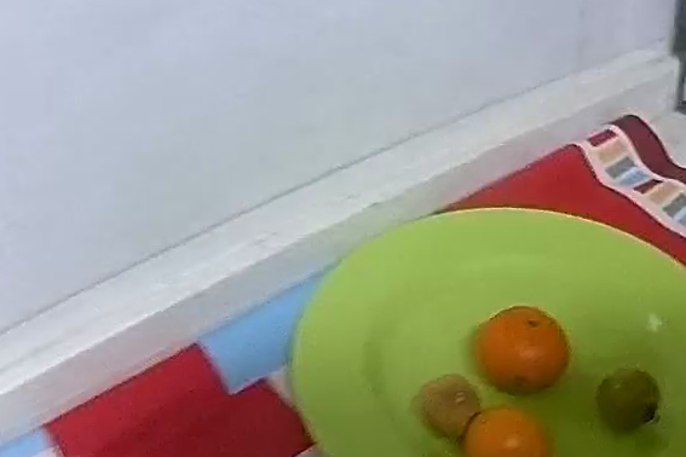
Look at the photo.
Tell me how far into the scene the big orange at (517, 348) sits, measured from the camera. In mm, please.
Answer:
313mm
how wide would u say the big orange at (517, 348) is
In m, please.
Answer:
0.040m
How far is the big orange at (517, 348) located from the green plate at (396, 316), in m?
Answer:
0.072m
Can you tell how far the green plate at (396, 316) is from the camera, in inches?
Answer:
14.4in
